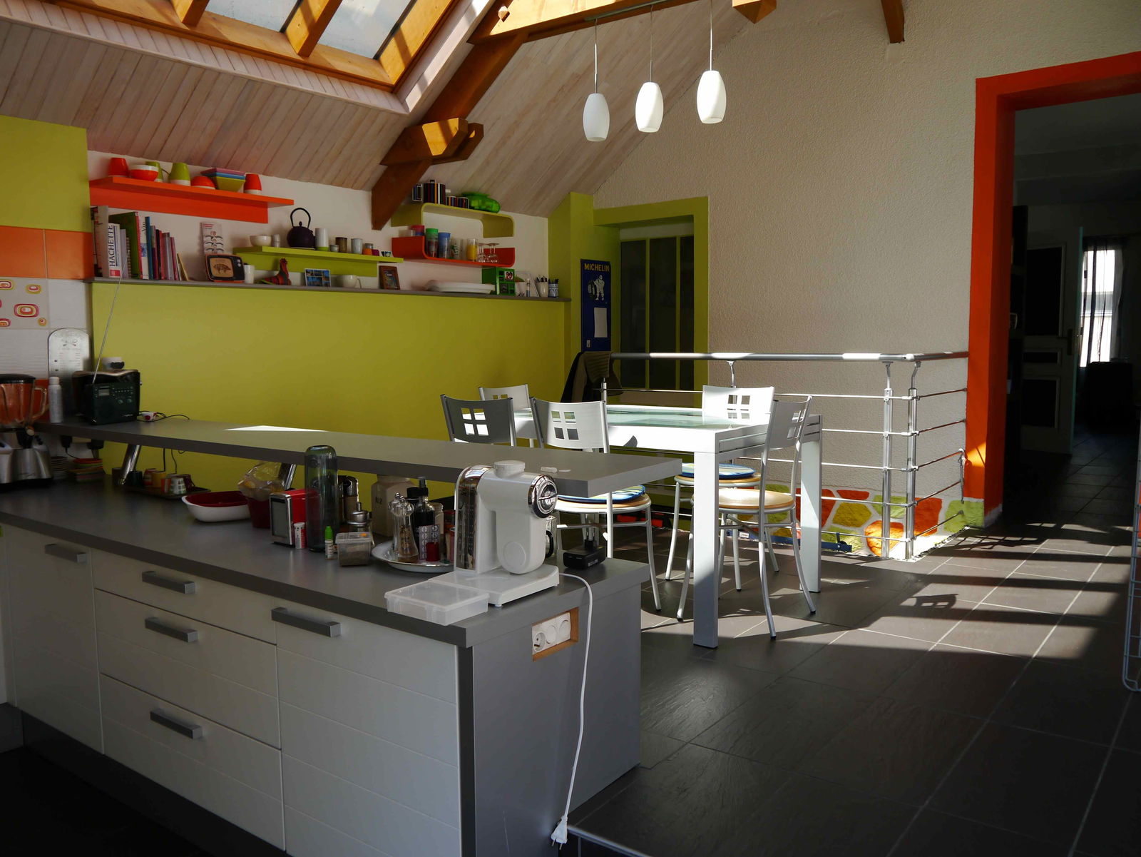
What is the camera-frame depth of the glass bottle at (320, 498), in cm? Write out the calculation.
Opposite edges: (320, 445), (324, 551)
Real span across the line of sight ≈ 27.9 cm
Apparent span = √((324 − 320)² + (551 − 445)²) = 106 px
Focal length ≈ 920 px
Depth = focal length × real span ÷ apparent span = 920 × 27.9 ÷ 106 = 242.2 cm
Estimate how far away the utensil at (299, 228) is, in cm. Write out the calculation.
Opposite edges: (301, 207), (301, 248)
Real span across the line of sight ≈ 21.6 cm
Apparent span = 248 − 207 = 41 px
Depth = focal length × real span ÷ apparent span = 920 × 21.6 ÷ 41 = 484.7 cm
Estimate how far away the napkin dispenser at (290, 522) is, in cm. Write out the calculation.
Opposite edges: (291, 489), (293, 547)
Real span across the line of sight ≈ 16.1 cm
Apparent span = √((293 − 291)² + (547 − 489)²) = 58 px
Depth = focal length × real span ÷ apparent span = 920 × 16.1 ÷ 58 = 255.4 cm
